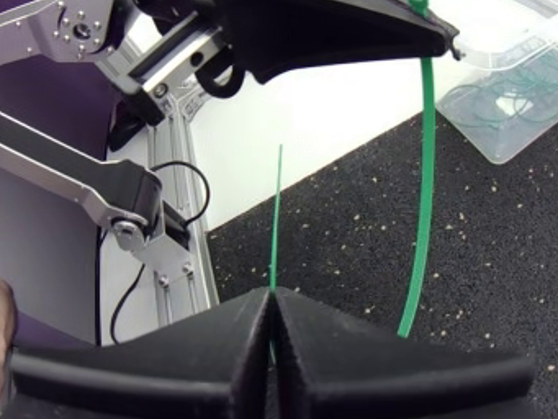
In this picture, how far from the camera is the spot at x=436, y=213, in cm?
37.7cm
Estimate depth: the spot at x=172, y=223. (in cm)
47.0cm
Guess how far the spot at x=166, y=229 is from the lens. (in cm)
44.4cm
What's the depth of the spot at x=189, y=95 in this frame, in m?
0.724m
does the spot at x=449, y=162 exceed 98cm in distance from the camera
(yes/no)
No
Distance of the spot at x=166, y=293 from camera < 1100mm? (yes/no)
Yes
